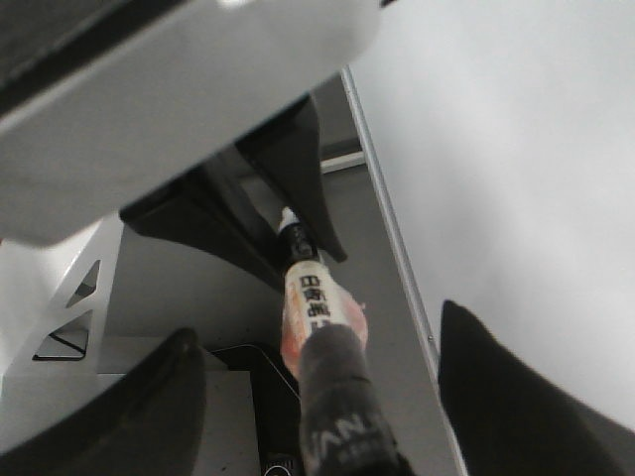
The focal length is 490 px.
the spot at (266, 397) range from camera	96.1 centimeters.
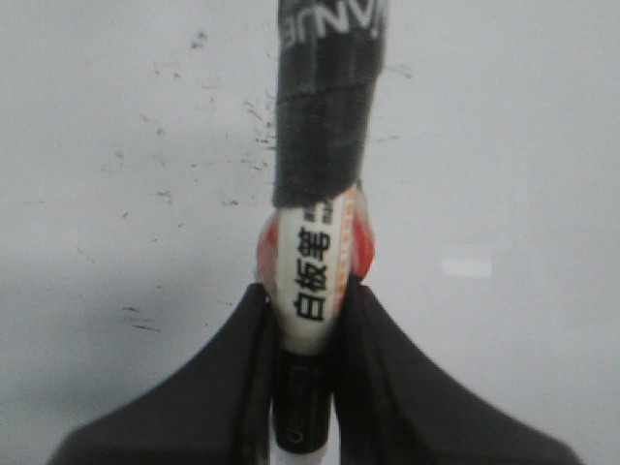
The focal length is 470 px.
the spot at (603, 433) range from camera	30.0 centimeters.
